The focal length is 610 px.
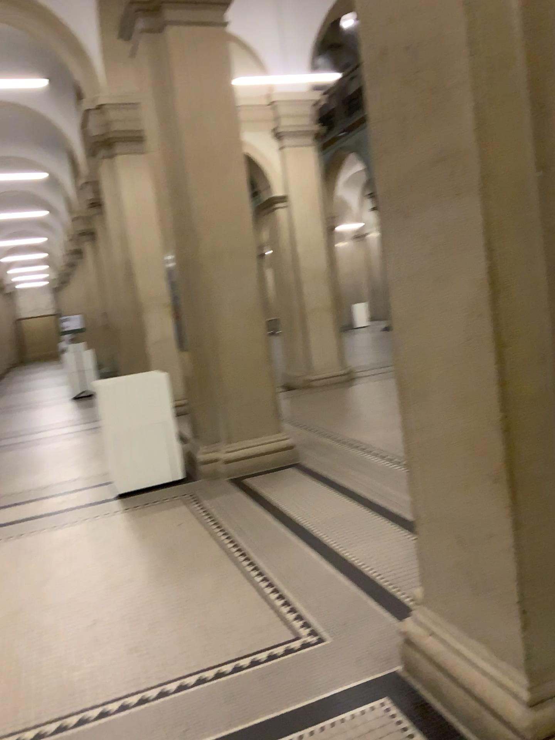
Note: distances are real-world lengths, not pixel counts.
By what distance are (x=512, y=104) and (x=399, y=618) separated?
2.19 meters

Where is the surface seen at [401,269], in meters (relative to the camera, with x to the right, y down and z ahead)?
(0.42, -0.34, 2.10)

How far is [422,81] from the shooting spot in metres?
1.84

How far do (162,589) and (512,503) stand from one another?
7.39 ft

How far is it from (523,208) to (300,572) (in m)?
2.36

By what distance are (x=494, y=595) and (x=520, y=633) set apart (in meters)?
0.12

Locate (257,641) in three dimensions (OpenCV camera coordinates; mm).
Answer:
(-96, 1231, 2762)

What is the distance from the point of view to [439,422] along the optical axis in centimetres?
203

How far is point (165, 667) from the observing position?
2.67m

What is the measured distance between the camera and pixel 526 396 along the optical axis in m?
1.75

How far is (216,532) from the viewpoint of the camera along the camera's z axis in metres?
4.17

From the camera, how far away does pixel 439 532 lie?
214 centimetres

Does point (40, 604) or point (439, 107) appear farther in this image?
point (40, 604)

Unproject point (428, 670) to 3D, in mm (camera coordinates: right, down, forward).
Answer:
(542, 1100, 2232)

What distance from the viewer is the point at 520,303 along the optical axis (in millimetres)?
1750

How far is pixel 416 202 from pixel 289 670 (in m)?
1.90

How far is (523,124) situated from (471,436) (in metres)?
0.92

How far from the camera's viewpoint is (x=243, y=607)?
3.10 metres

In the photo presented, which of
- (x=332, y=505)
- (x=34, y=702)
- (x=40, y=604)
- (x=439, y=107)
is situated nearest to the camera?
(x=439, y=107)

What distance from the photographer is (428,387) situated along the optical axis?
6.78 ft

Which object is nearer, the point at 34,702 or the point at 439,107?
the point at 439,107

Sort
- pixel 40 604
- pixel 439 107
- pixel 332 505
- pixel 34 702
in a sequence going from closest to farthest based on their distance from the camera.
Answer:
pixel 439 107 → pixel 34 702 → pixel 40 604 → pixel 332 505
